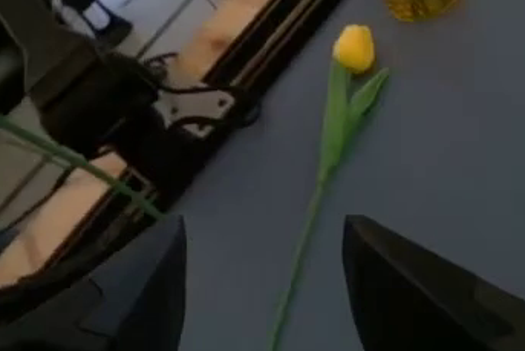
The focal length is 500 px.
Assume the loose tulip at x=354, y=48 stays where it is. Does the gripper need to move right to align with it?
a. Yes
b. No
a
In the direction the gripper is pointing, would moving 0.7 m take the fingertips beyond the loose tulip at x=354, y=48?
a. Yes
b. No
a
